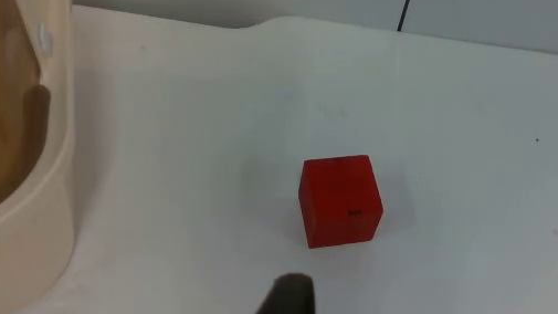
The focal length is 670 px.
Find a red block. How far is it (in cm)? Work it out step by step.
Location: (340, 200)
Edges: (335, 157), (345, 244)
Size in the image = √((345 − 335)² + (244 − 157)²) = 88 px
Physical size ≈ 6.6 cm
Distance = focal length × physical size ÷ size in the image = 670 × 6.6 ÷ 88 = 50.2 cm
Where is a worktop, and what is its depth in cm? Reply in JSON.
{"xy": [523, 231], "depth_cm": 54.4}
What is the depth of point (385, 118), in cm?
59.4
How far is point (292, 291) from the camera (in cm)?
10.7
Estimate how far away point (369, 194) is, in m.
0.483
